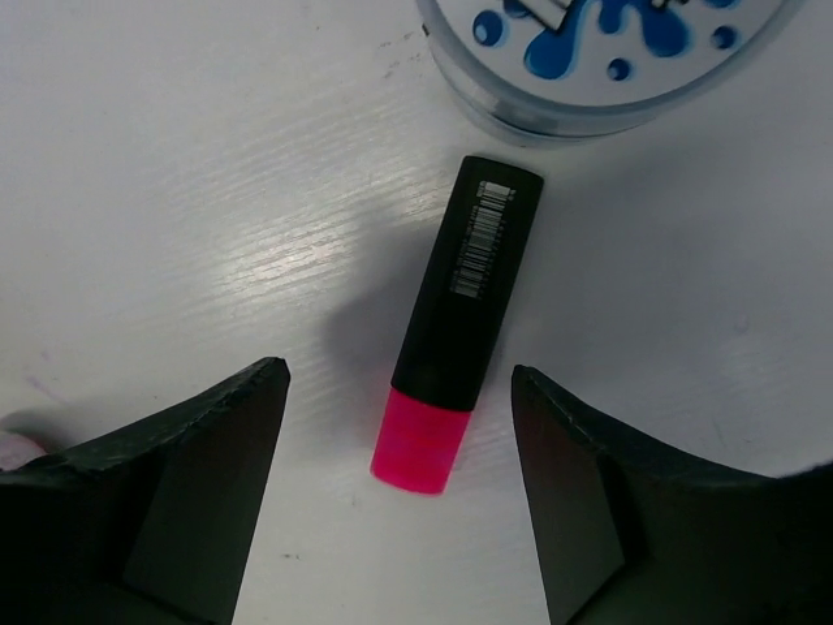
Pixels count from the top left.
Q1. Along the direction of approach, how far does the highlighter near (458, 313) lie ahead of the tips?
A1. 1.4 cm

Q2. Is the target, the highlighter near (458, 313), left or right of where the fingers are?
A: right
B: left
A2. A: right

